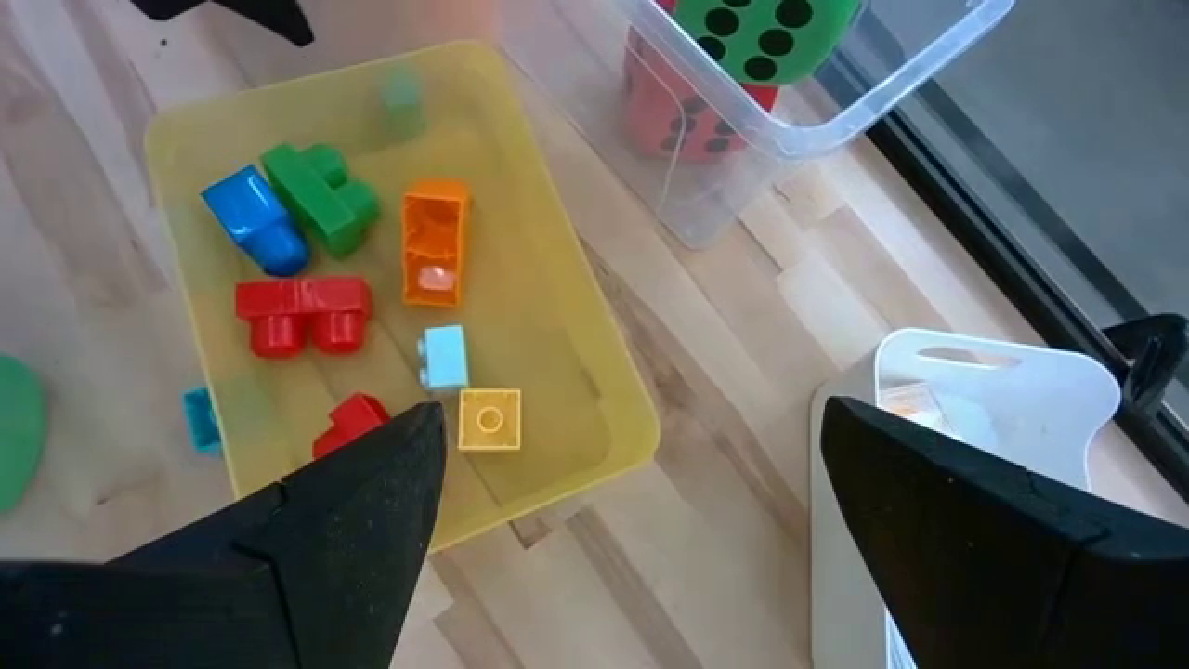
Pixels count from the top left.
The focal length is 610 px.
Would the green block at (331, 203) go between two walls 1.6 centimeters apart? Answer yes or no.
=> No
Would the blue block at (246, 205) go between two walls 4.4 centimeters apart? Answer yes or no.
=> Yes
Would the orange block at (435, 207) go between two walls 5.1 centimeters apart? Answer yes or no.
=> Yes
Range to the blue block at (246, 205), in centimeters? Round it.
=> Around 31 centimeters.
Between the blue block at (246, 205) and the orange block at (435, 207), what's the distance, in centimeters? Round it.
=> Around 10 centimeters.
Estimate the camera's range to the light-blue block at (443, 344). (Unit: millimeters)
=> I'd say 318 millimeters.
